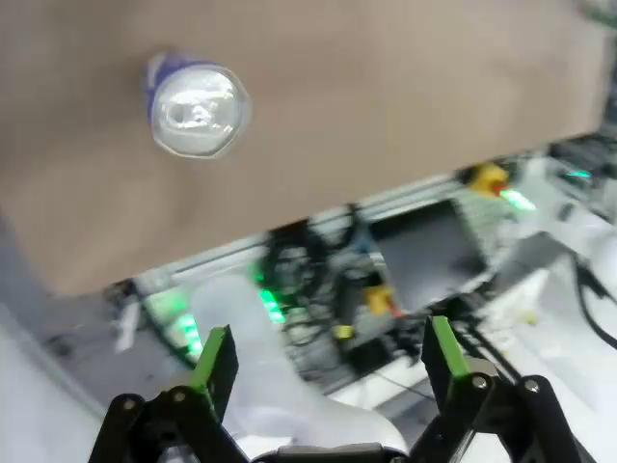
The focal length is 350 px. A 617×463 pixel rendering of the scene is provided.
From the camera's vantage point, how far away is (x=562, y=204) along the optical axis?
2.332 ft

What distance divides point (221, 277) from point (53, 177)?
35.1 cm

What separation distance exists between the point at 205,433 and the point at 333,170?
0.340 meters

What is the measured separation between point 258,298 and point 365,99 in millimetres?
363

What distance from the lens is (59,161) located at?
0.246 meters

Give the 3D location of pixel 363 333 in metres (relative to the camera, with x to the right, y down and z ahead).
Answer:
(0.131, 0.235, 0.831)

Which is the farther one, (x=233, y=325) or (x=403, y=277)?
(x=403, y=277)

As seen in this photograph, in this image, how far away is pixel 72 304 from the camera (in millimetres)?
1273

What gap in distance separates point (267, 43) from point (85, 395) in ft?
6.811

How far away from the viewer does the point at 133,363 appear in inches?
63.75

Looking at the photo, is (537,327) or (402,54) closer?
(402,54)

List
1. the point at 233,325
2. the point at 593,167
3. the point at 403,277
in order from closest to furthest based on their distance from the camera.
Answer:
the point at 233,325, the point at 403,277, the point at 593,167

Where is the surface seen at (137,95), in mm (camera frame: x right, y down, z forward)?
(-147, -120, 254)

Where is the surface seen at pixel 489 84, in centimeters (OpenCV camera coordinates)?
(26.4, -22.6, 43.4)

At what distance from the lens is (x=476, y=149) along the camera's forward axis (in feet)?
1.615

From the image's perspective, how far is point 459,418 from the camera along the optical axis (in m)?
0.083

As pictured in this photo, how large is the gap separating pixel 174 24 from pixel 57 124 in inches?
5.12

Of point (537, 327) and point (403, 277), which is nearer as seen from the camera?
point (403, 277)

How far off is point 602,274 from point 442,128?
52.5cm

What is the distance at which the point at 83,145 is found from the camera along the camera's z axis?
0.824 feet

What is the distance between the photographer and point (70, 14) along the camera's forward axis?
0.610ft

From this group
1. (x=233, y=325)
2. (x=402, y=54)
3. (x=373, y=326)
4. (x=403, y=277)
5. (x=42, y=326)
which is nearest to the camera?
(x=402, y=54)

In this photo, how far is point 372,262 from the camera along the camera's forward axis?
72.5 centimetres
